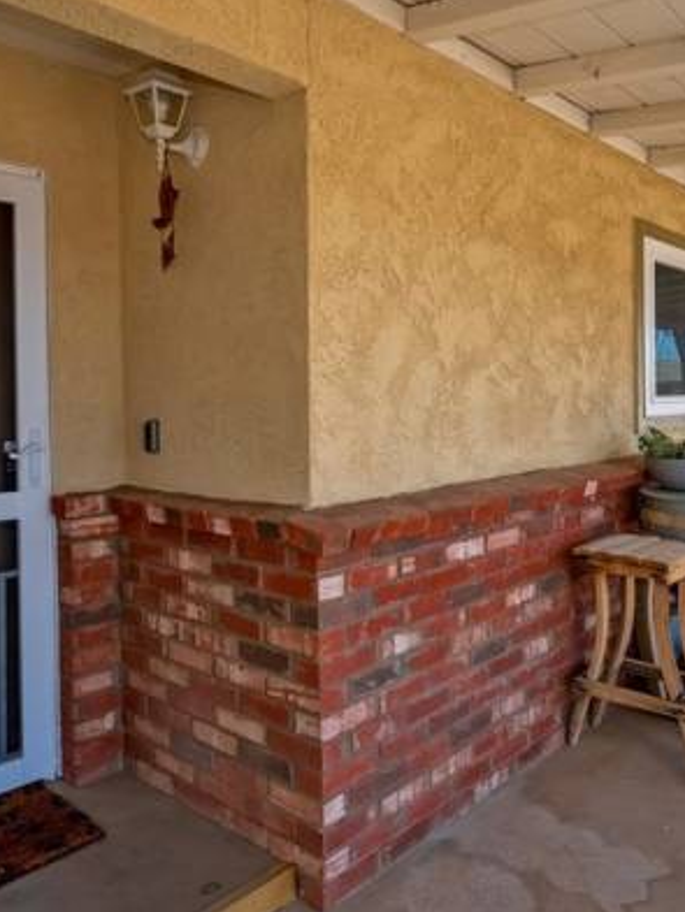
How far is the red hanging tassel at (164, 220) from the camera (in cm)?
296.4
